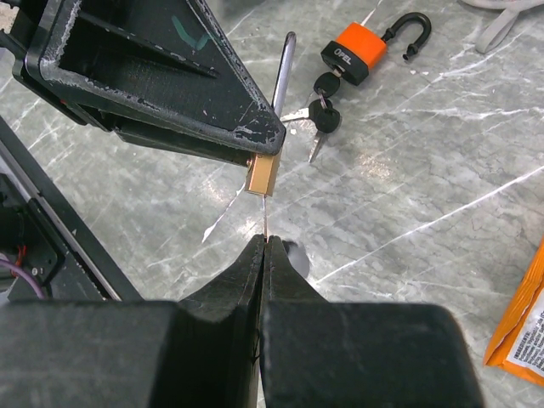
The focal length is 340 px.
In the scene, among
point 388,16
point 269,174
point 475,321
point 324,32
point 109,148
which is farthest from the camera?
point 109,148

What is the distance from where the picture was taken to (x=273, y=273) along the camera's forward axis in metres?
0.099

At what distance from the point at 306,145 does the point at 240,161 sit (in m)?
0.185

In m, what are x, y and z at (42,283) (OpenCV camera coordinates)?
(-0.315, 0.108, 0.440)

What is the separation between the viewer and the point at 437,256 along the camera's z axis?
0.908 feet

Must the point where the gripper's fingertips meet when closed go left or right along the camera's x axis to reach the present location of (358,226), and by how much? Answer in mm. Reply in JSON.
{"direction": "right", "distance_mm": 78}

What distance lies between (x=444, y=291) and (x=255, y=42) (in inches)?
12.22

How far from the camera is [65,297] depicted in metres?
0.432

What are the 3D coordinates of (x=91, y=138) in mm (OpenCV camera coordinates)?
(-253, -86, 449)

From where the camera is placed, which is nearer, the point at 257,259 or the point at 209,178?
the point at 257,259

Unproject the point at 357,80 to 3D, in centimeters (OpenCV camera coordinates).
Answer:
(7.2, -11.1, 30.3)

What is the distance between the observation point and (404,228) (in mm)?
289

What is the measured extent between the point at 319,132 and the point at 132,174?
241mm

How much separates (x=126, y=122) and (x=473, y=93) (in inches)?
10.68

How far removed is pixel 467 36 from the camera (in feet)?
0.934

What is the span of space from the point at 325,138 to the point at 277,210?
0.277ft

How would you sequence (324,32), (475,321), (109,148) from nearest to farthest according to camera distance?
(475,321)
(324,32)
(109,148)

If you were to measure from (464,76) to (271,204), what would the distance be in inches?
8.12

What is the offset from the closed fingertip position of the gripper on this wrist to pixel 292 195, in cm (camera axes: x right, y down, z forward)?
(2.0, -2.6, 18.1)

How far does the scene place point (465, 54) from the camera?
28.4 cm

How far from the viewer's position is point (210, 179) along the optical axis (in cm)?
36.9

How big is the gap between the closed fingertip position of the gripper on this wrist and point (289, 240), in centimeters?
17.9

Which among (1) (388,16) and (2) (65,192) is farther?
(2) (65,192)

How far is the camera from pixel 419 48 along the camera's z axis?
0.980 ft

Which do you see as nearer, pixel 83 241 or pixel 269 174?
pixel 269 174

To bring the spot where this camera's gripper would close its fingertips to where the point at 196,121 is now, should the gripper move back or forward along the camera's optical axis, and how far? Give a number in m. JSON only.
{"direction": "back", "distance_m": 0.025}

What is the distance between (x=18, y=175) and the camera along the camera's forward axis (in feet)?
1.649
